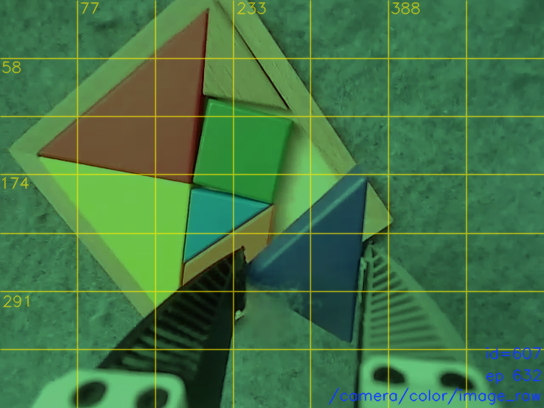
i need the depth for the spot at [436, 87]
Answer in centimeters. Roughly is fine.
roughly 15 cm
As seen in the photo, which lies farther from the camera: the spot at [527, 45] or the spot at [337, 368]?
the spot at [337, 368]
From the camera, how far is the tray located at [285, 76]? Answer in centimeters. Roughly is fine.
roughly 15 cm
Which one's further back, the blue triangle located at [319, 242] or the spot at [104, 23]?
the spot at [104, 23]
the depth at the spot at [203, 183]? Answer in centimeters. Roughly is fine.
roughly 16 cm
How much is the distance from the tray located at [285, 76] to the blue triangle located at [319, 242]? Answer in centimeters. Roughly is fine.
roughly 7 cm
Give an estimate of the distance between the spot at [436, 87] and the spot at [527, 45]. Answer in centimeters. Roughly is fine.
roughly 4 cm
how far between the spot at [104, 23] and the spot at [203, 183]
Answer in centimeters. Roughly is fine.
roughly 8 cm
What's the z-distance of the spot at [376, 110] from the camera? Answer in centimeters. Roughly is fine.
roughly 16 cm
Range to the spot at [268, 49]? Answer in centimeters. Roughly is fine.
roughly 15 cm
